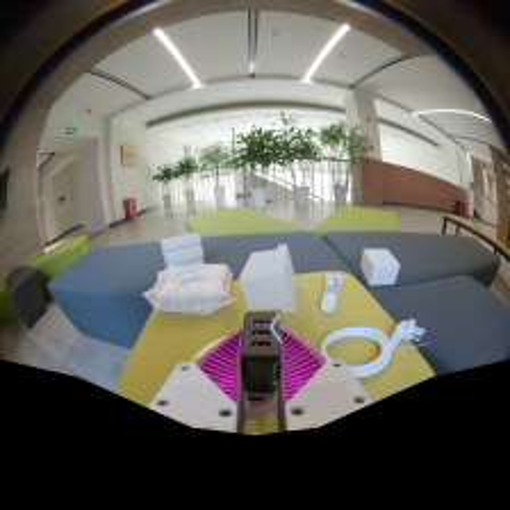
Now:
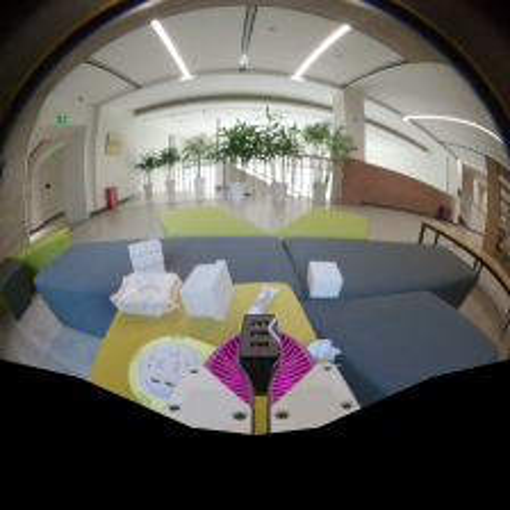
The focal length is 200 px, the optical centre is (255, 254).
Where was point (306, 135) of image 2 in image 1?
[322, 137]
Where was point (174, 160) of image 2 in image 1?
[192, 170]
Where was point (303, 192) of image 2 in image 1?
[324, 196]
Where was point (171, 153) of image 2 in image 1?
[189, 163]
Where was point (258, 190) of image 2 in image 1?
[280, 195]
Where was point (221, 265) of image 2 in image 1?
[284, 249]
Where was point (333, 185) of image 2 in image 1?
[353, 186]
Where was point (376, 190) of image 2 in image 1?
[395, 189]
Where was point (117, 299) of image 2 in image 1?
[153, 295]
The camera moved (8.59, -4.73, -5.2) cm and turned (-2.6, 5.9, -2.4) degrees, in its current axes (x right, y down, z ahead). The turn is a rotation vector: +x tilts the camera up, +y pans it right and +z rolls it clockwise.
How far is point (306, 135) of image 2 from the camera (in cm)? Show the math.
In image 1: (322, 137)
Lens distortion: too large to triangulate
Estimated depth ≈ 347.0 cm
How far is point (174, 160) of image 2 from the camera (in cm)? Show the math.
In image 1: (192, 170)
Lens distortion: too large to triangulate
Estimated depth ≈ 497.9 cm
